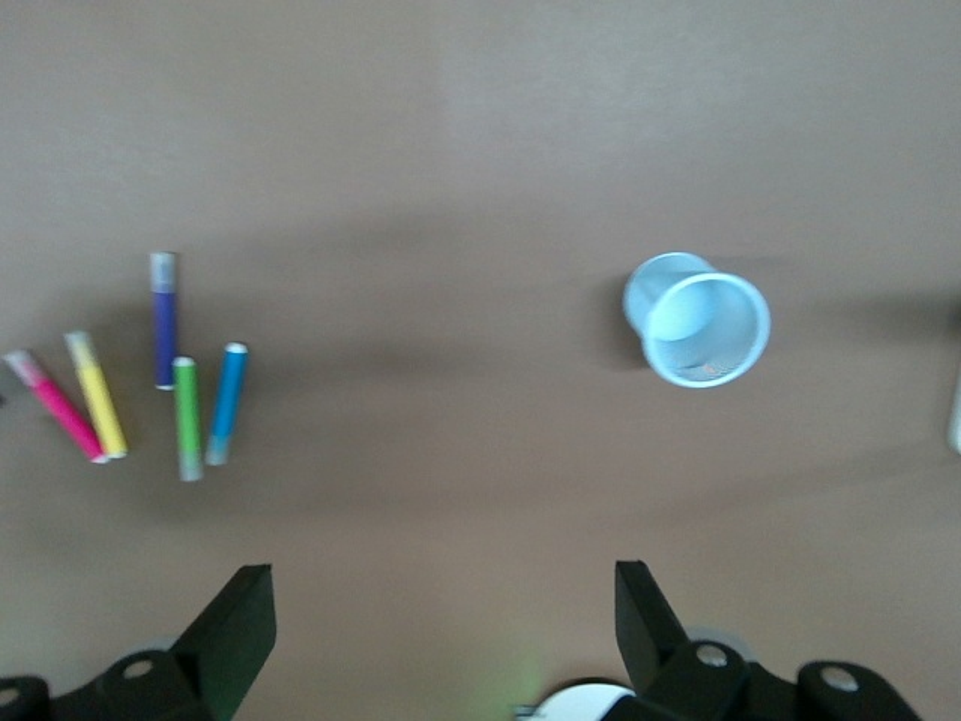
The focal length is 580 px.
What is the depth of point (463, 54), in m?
0.46
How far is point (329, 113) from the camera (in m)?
0.48
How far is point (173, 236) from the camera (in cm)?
51.5
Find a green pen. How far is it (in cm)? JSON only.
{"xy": [185, 367], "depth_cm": 54.5}
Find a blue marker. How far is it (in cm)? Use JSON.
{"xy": [234, 353], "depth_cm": 53.8}
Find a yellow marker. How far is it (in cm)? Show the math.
Pixel: (78, 341)
Edge pixels: (76, 332), (117, 458)
Span in the image = sqrt((117 - 76)**2 + (458 - 332)**2) = 133 px
Real span ~ 13.1 cm
Distance = focal length * real span / span in the image = 580 * 13.1 / 133 = 57.1 cm
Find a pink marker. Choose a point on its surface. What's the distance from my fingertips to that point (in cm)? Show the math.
Where the fingertips would meet: at (445, 574), depth ~ 16.4 cm
Pink marker: at (21, 361), depth ~ 55.5 cm
Forward = object depth - fingertip depth = 55.5 - 16.4 = 39.1 cm
Right of the fingertips ~ -43.5 cm
Down from the fingertips ~ -6.1 cm
Total distance = sqrt(forward**2 + right**2 + down**2) = sqrt(39.1**2 + (-43.5)**2 + (-6.1)**2) = 58.8 cm
